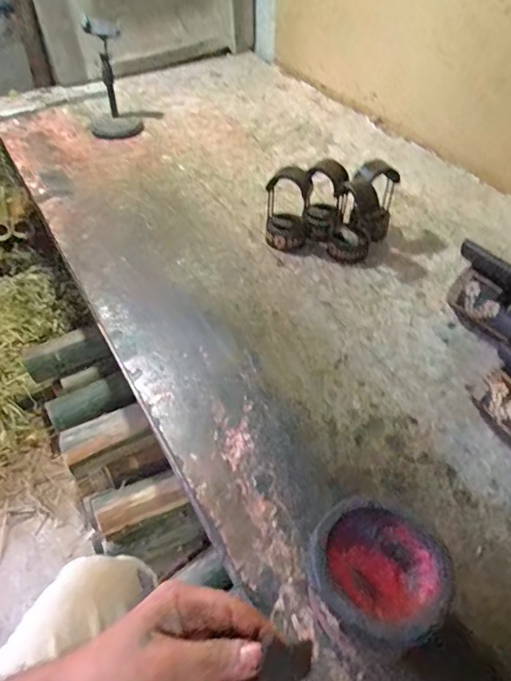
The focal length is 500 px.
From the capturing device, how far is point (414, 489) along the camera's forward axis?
53.5 centimetres

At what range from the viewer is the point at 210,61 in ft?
4.39

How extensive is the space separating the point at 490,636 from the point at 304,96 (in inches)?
46.11

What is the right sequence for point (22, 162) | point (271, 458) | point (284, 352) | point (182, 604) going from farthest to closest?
point (22, 162) → point (284, 352) → point (271, 458) → point (182, 604)

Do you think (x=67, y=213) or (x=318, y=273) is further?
(x=67, y=213)

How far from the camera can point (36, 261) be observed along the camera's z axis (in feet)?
4.80

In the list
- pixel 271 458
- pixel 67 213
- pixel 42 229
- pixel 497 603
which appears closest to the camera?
pixel 497 603

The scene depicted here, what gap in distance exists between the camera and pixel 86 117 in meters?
1.16

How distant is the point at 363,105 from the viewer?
1174 mm

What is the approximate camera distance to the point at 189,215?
89.2 cm

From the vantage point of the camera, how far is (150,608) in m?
0.32

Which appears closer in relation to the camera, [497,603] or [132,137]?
[497,603]

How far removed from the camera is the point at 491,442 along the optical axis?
572 mm

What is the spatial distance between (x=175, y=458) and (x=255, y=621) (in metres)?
0.26

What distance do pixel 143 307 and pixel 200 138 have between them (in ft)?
1.73

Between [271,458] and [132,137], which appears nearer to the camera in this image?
[271,458]

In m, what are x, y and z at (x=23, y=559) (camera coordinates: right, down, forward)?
(-0.466, 0.441, 1.006)

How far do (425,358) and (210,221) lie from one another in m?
0.44

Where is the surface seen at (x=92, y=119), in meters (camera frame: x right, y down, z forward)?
(-0.372, -0.503, 1.147)

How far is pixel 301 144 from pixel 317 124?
0.10 metres

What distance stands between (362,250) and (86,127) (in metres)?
0.73

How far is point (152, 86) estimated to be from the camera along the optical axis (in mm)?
1300

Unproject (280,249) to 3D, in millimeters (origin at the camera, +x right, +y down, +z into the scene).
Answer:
(40, -147, 813)
